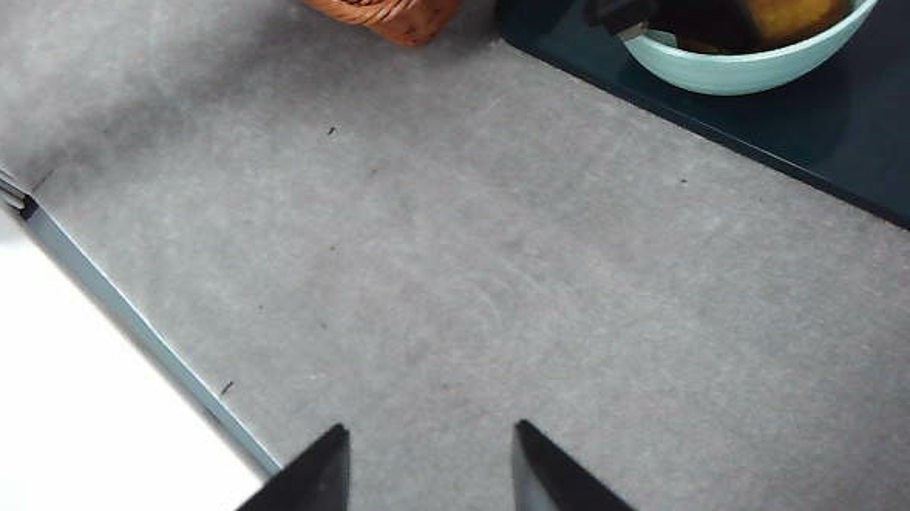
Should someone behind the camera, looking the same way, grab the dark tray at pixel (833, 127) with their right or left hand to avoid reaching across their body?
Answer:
Right.
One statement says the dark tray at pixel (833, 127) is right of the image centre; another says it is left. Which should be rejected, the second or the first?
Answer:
The second.
